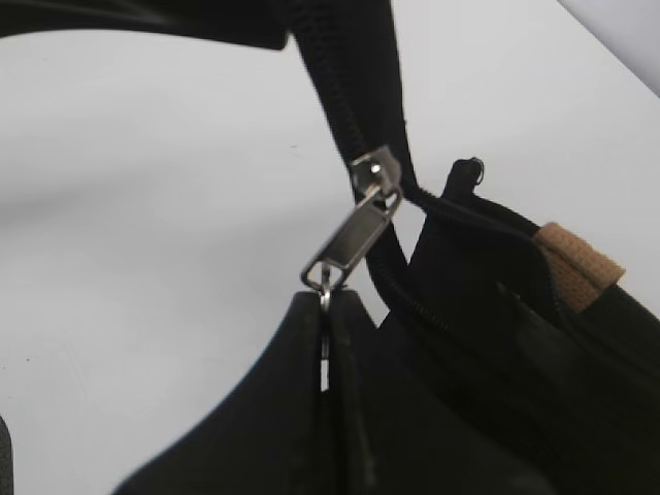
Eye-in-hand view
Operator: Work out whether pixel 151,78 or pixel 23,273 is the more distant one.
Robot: The more distant is pixel 151,78.
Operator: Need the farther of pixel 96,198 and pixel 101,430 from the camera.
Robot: Pixel 96,198 is deeper.
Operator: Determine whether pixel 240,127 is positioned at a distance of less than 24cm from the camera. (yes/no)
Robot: no
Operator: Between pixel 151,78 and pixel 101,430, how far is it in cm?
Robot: That's roughly 29.9cm.
